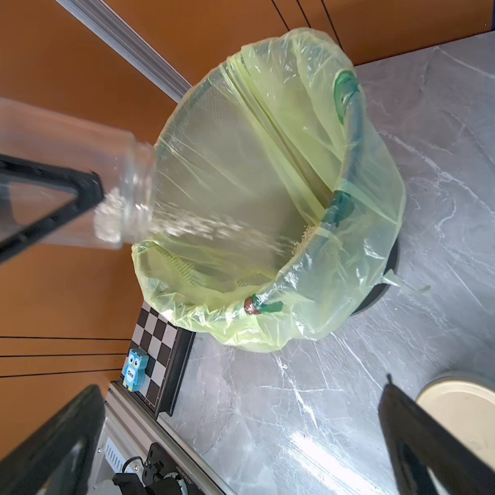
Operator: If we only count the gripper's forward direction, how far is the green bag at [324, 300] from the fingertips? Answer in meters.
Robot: 0.083 m
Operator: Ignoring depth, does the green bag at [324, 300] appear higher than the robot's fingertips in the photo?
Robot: yes
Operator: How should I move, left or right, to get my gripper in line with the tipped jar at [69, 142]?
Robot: left
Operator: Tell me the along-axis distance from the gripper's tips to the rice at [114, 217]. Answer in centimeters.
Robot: 11.9 cm
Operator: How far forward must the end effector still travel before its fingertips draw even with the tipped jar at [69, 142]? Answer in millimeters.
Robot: 126 mm
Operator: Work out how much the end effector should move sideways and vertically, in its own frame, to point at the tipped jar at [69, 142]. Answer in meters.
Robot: 0.113 m to the left / 0.061 m up
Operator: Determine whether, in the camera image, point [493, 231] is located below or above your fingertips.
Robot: above
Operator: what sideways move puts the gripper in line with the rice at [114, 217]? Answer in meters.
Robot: 0.091 m to the left
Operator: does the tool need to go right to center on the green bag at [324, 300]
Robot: yes
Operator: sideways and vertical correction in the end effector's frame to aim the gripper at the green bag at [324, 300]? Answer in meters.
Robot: 0.053 m to the right / 0.024 m down
